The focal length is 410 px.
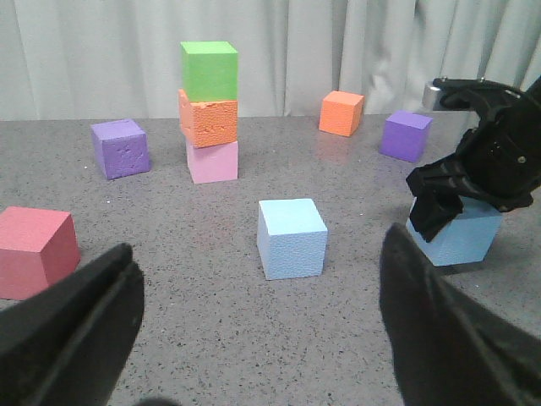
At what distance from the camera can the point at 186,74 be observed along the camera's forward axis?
51.4 centimetres

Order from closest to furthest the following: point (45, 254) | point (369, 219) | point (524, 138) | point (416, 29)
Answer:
point (524, 138), point (45, 254), point (369, 219), point (416, 29)

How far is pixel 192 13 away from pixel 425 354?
71.2 centimetres

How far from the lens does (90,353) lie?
81 mm

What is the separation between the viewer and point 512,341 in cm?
6.8

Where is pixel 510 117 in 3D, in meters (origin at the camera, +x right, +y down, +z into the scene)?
(0.191, -0.053, 0.332)

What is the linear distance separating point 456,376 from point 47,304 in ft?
0.243

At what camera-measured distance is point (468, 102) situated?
14.96 inches

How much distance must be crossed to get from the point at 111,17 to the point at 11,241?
1.486 feet

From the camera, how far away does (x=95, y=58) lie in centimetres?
70.0

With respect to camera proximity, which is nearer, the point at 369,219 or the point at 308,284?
the point at 308,284

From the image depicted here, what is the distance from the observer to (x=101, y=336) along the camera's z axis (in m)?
0.085

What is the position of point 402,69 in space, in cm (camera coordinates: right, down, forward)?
(25.8, -22.4, 81.7)

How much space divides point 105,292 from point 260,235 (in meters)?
0.353

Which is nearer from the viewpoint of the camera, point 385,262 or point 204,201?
point 385,262

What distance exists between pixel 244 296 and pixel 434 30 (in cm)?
65.1

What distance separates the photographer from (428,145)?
734mm

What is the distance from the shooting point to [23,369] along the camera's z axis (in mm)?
64

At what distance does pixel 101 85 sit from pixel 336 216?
47.5 cm

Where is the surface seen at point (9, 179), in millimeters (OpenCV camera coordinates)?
(-348, -6, 556)

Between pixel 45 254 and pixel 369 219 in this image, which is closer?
pixel 45 254

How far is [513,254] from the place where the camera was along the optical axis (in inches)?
19.01

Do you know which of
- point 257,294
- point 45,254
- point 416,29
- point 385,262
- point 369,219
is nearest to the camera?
point 385,262
